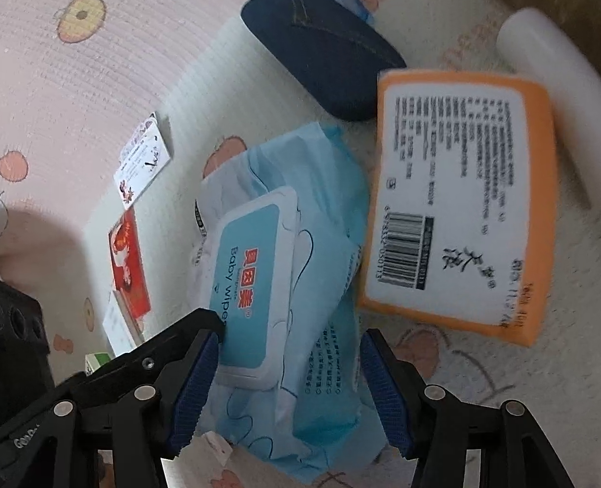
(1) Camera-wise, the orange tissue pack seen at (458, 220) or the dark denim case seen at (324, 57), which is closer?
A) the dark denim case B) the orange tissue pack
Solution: B)
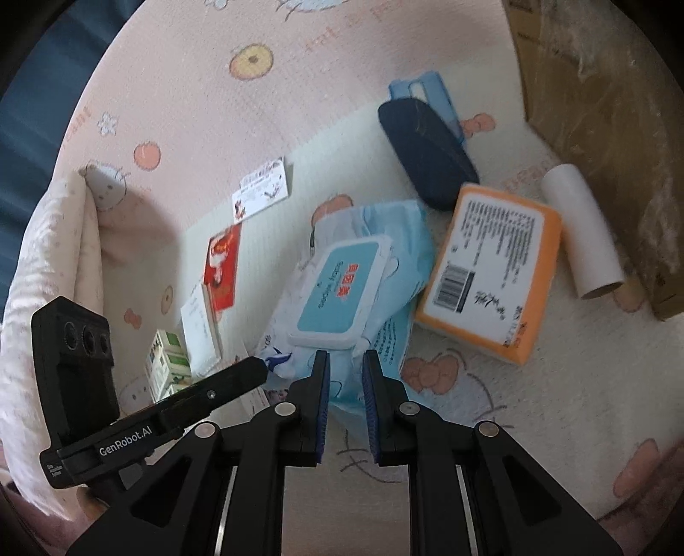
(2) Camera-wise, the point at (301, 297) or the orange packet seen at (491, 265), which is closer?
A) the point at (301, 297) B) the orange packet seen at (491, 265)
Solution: B)
